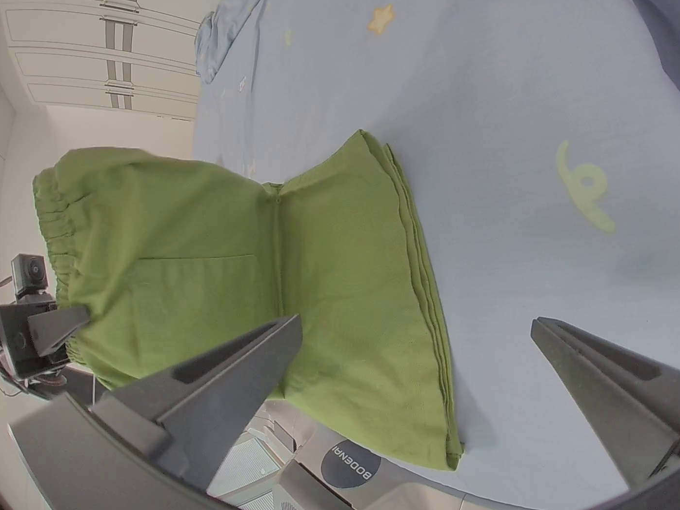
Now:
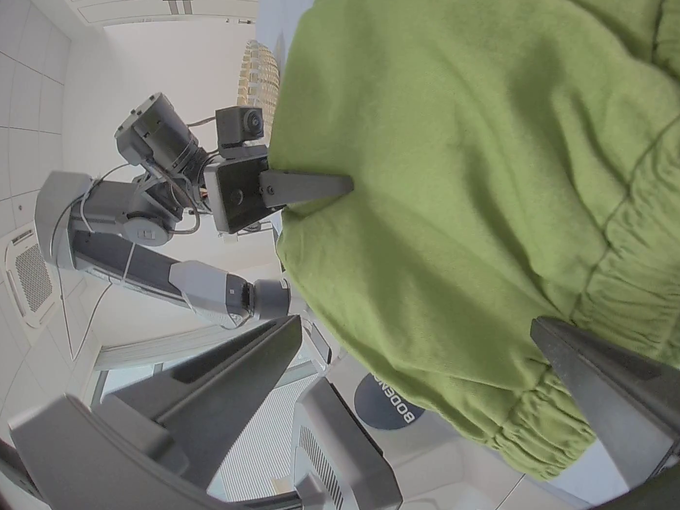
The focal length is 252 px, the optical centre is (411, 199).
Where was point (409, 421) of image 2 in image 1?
[367, 478]
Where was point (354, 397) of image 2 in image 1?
[321, 468]
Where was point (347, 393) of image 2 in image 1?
[315, 467]
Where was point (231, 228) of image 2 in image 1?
moved
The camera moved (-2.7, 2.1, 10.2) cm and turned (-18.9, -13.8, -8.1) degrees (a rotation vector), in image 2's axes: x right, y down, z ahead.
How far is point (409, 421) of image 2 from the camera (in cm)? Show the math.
Match in image 1: (367, 478)
Lens distortion: too large to triangulate
Estimated depth: about 19.1 cm
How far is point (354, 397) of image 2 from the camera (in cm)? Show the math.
Match in image 1: (321, 468)
Lens distortion: too large to triangulate
Estimated depth: about 22.5 cm
